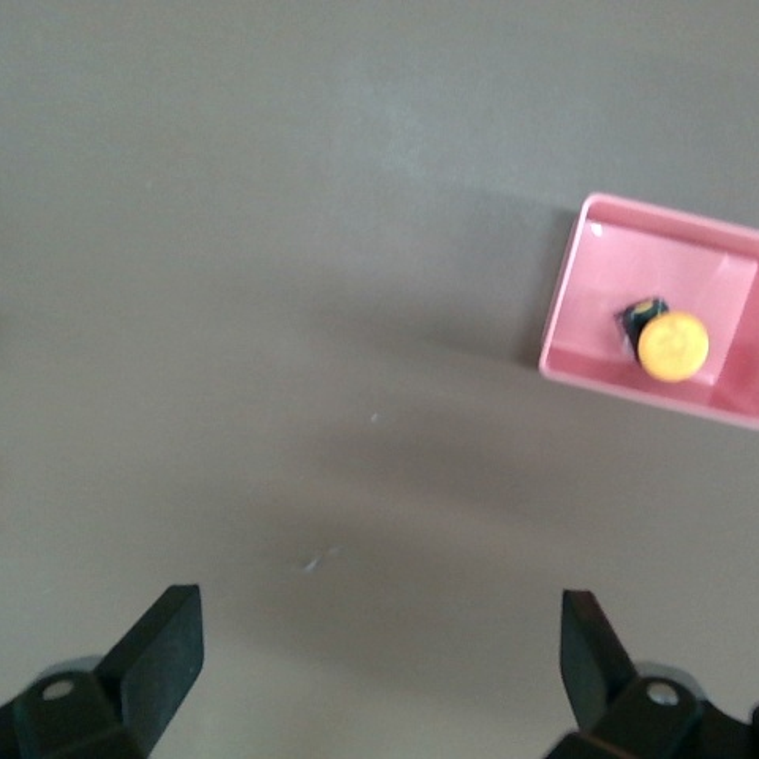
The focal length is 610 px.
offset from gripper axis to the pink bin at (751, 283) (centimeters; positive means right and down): (23.3, -9.7)
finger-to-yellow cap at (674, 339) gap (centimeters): 25.2
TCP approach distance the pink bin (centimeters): 26.0
